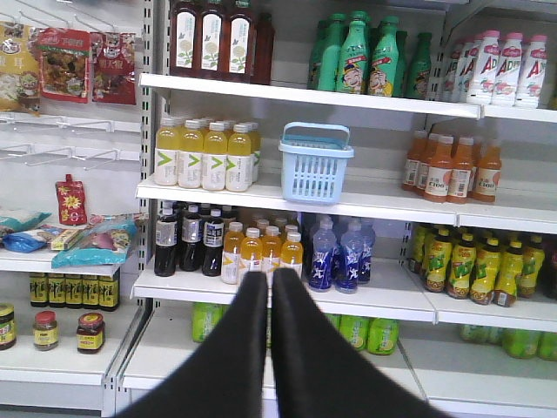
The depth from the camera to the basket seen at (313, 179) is 3.7 feet.
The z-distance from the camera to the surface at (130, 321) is 4.9 feet.
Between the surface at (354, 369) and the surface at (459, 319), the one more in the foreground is the surface at (354, 369).
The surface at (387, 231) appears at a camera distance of 5.1 feet.
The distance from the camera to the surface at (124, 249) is 4.1 feet.
